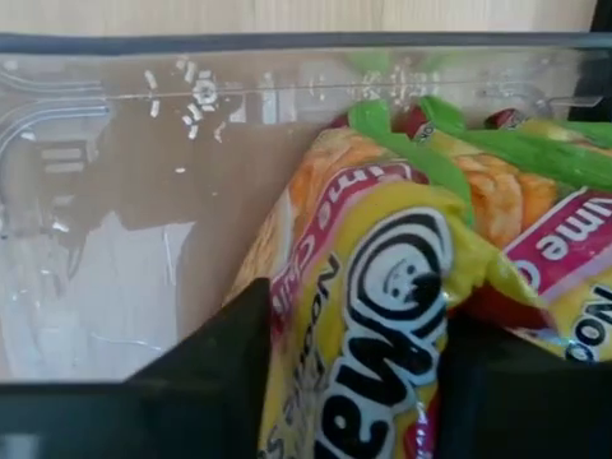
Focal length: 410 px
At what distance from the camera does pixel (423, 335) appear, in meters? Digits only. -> 0.067
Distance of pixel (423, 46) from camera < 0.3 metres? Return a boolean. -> true
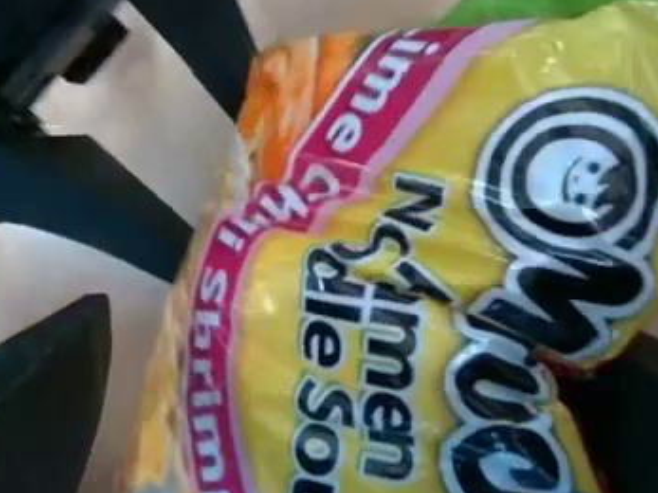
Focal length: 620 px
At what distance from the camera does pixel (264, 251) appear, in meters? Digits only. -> 0.081
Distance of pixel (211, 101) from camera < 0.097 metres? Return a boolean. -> false
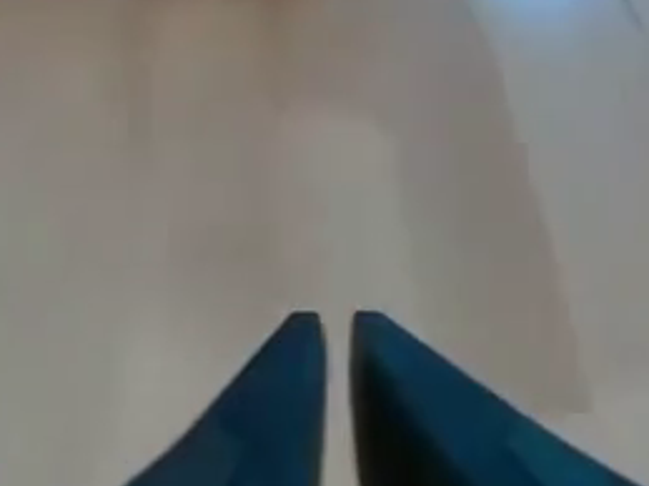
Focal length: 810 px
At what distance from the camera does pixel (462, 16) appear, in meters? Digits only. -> 0.369
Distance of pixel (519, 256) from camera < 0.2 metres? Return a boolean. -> false
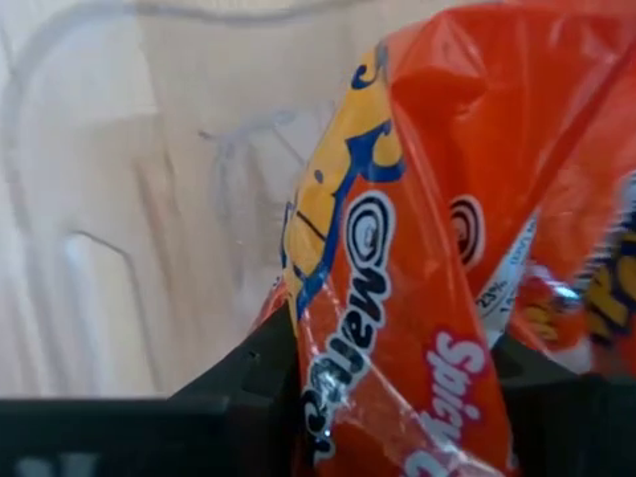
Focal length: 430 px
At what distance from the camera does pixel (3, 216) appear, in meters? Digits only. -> 0.216
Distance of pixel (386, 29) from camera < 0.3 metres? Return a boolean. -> true
